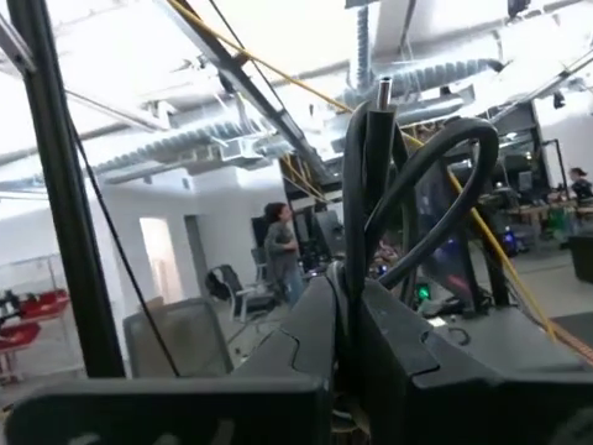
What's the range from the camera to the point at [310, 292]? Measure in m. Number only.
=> 0.09
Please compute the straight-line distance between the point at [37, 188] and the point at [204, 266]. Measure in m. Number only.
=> 2.19
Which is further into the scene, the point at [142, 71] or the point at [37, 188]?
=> point at [37, 188]
